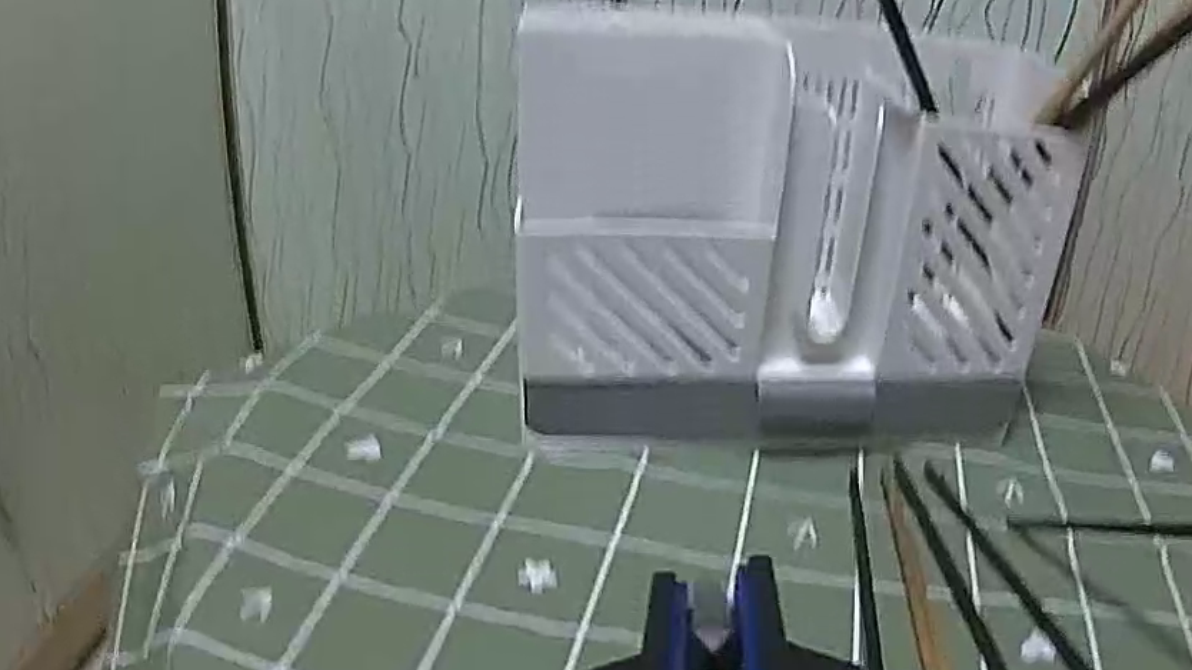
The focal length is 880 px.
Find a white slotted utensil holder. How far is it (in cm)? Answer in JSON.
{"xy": [752, 246], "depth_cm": 34.7}
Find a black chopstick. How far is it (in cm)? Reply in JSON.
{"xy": [1076, 665], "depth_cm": 29.8}
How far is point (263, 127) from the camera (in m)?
0.855
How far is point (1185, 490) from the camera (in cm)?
40.4
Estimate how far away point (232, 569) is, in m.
0.300
